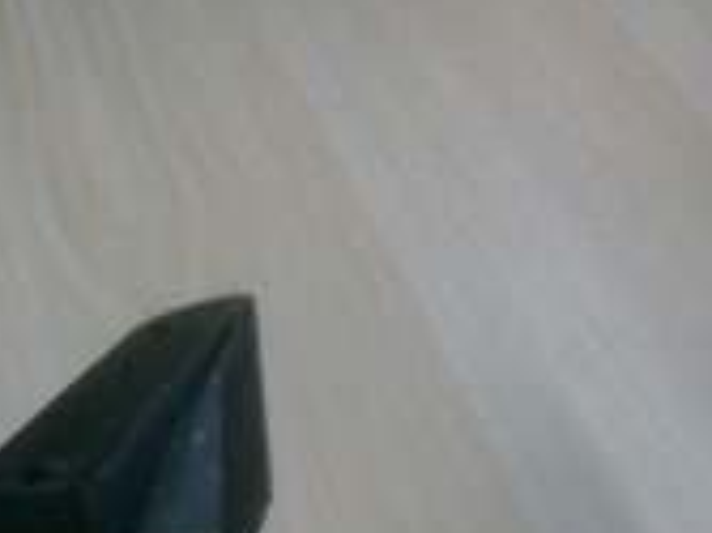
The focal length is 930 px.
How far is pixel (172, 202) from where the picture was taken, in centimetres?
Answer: Looks like 21.4cm.
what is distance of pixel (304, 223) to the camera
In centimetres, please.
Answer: Maybe 20.5cm.
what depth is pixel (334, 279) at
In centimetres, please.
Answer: Estimated at 19.5cm.
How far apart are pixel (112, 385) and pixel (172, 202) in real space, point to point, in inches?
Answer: Estimated: 5.3in.
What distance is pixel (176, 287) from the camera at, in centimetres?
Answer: About 19.9cm from the camera.
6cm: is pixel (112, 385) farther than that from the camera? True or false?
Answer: true
